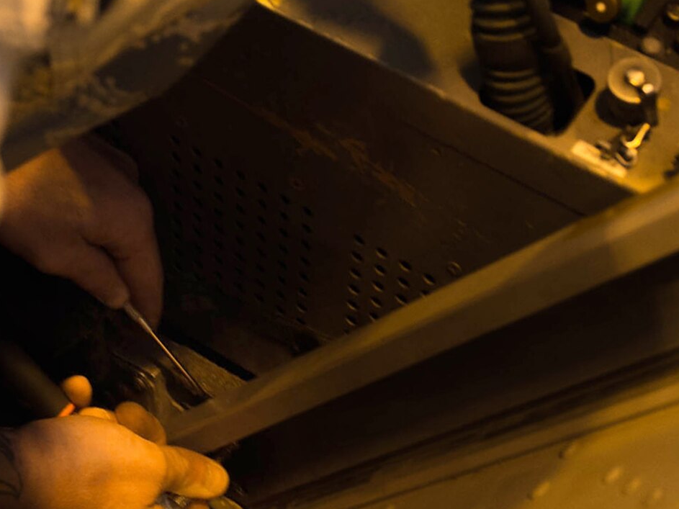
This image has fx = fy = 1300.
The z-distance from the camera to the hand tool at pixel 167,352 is 77.5 centimetres.
